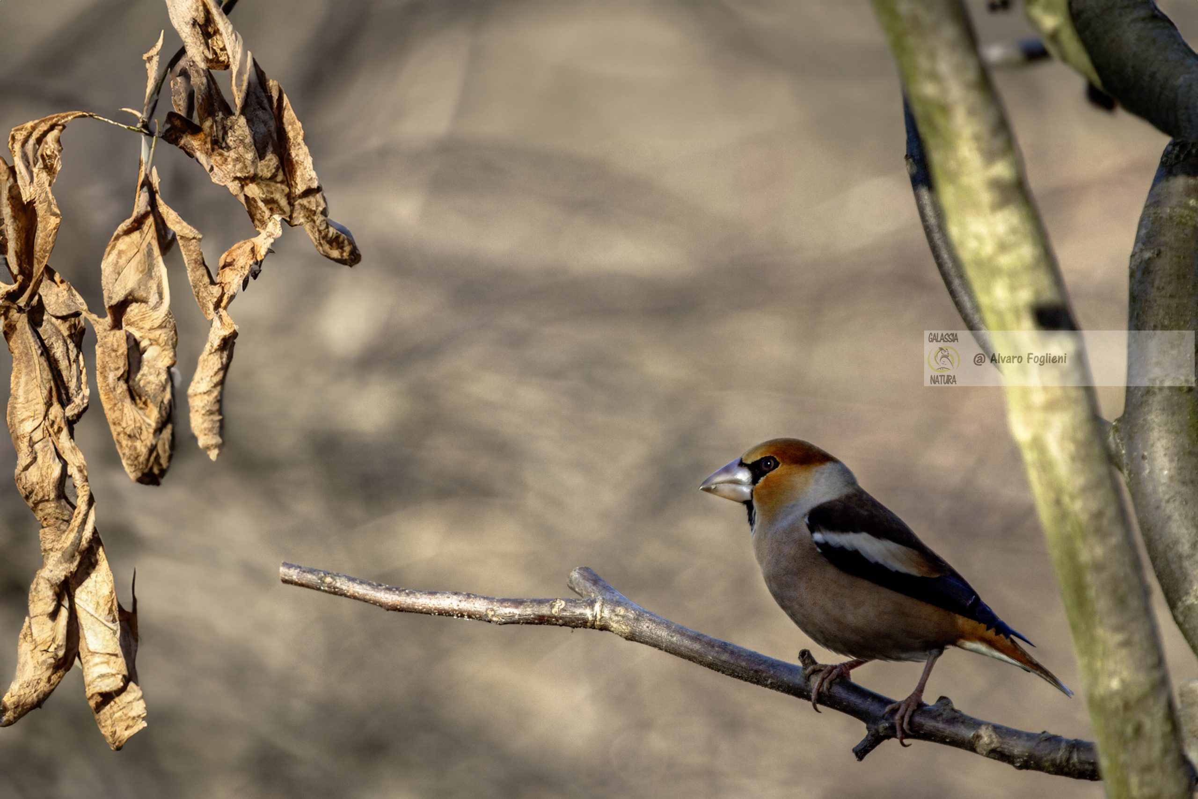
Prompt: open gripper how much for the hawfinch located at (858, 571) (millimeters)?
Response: About 87 mm

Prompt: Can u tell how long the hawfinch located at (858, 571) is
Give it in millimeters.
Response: About 179 mm

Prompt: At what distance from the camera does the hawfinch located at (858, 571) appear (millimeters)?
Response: About 562 mm

